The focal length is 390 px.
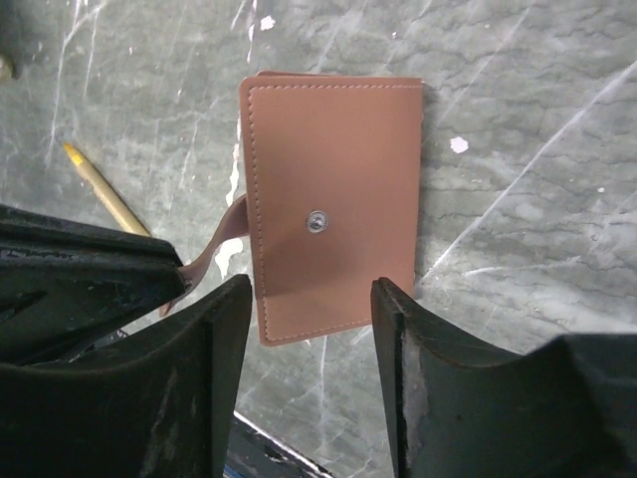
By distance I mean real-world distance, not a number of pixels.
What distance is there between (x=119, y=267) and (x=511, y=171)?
14.6 centimetres

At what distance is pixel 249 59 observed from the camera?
0.667 ft

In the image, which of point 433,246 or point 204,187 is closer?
point 433,246

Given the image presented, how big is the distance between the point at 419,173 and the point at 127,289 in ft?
0.38

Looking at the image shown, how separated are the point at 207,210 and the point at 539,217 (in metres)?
0.18

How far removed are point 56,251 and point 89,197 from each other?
0.814 feet

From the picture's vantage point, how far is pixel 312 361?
0.783 feet

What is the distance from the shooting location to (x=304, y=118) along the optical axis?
0.453 feet

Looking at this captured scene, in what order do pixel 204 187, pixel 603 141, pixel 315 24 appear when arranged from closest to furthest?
pixel 603 141 → pixel 315 24 → pixel 204 187

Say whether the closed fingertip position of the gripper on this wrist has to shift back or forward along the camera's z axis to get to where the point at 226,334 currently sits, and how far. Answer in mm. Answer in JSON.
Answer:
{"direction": "back", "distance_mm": 57}

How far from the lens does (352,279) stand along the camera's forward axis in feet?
0.54

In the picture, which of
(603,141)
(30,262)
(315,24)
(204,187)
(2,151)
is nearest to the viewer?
(30,262)

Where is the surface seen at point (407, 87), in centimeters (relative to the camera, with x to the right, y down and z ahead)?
(3.2, -5.8, 15.1)

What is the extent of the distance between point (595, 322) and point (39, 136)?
0.40 metres

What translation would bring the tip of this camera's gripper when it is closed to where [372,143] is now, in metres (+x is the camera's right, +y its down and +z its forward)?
(0.021, -0.052, 0.001)

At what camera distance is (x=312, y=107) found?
13.8 centimetres

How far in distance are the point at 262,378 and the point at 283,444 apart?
5.2 centimetres

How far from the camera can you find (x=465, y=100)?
0.524 feet

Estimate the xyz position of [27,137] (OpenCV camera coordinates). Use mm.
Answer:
(-252, -83, 326)

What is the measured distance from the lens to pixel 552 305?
16.5 centimetres

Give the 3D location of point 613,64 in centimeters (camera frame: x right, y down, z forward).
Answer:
(10.0, -6.0, 13.5)

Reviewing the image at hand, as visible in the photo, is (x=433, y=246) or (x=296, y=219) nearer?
(x=296, y=219)

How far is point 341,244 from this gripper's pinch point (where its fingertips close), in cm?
1.9

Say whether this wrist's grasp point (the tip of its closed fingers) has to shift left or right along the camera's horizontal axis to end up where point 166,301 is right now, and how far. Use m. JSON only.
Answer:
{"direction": "left", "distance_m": 0.045}

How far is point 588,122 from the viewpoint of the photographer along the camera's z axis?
142 mm

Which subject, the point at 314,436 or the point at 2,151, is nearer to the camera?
the point at 314,436

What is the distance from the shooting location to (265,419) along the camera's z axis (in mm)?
275
